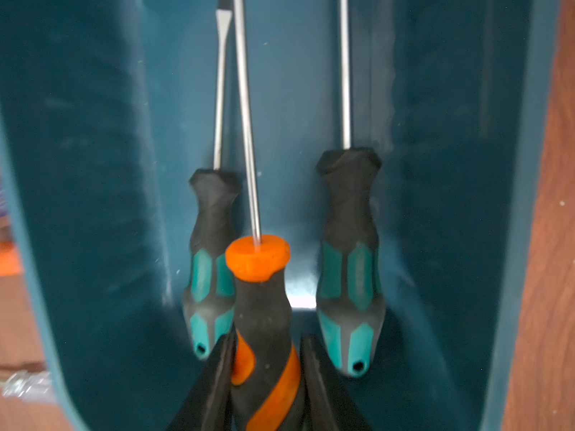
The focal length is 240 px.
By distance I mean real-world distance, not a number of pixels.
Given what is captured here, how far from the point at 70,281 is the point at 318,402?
0.348ft

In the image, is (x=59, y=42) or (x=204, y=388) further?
(x=59, y=42)

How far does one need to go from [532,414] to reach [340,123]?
0.624ft

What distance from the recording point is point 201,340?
0.398 ft

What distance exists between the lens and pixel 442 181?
10.0 cm

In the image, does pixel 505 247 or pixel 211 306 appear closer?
pixel 505 247

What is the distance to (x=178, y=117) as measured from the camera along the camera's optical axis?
0.13m

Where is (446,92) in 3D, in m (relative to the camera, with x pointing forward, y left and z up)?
(0.094, -0.059, 0.043)

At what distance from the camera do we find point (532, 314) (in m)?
0.14

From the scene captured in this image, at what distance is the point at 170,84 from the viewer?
12.6 cm

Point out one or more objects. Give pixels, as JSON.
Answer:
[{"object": "black-and-orange screwdriver", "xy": [261, 298]}]

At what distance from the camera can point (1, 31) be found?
75 mm

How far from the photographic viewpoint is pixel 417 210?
0.387 feet

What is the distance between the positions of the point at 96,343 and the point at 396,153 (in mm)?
166

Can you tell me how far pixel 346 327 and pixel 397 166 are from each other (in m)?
0.08

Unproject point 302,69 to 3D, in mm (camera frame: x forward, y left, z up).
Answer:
(121, -7, 68)

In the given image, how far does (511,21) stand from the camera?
6.7 cm

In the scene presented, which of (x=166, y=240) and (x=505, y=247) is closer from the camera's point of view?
(x=505, y=247)
